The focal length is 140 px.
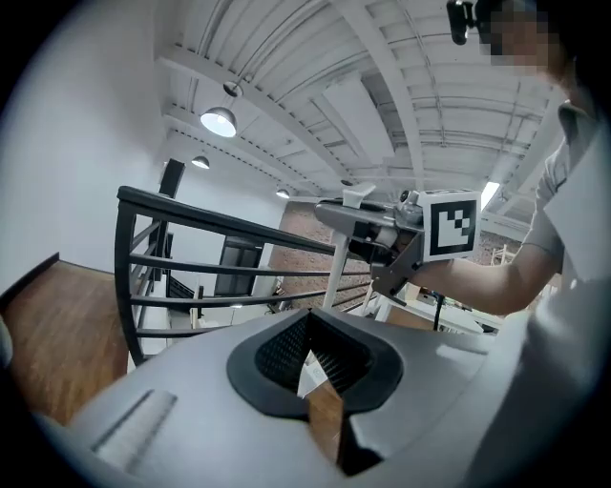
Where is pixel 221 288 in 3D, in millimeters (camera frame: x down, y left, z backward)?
(2284, 3904, -5970)

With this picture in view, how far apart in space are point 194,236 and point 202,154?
299.5 cm

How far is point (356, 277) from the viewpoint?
162.66 inches

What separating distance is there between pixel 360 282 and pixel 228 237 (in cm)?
537.3

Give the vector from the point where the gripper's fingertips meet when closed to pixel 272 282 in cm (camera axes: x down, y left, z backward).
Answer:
(195.8, 156.0, -633.0)

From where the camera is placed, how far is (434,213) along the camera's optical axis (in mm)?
105

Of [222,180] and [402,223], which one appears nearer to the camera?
[402,223]

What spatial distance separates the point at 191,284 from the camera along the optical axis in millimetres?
4693

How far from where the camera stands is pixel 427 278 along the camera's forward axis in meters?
0.149

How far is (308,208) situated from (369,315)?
4.870m

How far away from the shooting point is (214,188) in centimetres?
466.2

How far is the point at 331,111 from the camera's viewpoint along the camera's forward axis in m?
1.560

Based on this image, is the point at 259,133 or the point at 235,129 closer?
the point at 235,129

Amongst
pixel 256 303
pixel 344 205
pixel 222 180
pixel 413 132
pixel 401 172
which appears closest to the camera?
pixel 344 205

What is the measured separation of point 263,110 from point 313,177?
10.727 ft

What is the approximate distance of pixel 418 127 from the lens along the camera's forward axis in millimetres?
1478

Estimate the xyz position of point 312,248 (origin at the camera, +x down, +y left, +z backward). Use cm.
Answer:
(5.9, -4.4, -95.1)

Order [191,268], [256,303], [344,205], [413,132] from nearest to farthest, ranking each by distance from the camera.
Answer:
[344,205] → [191,268] → [256,303] → [413,132]

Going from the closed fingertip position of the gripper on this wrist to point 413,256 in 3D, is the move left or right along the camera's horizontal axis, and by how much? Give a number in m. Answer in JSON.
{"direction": "right", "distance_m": 0.106}

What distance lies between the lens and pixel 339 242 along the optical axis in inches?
7.58

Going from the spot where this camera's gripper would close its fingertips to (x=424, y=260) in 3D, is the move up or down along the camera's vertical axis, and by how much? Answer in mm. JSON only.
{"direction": "up", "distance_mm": 32}

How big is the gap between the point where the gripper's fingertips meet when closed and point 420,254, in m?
0.117

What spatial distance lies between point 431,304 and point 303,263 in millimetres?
5007

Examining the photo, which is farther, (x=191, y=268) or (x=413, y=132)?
(x=413, y=132)

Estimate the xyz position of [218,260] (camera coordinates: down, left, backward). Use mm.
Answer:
(899, 3688, -5486)

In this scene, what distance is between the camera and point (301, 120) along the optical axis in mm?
2279

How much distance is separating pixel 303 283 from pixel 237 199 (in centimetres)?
428.0
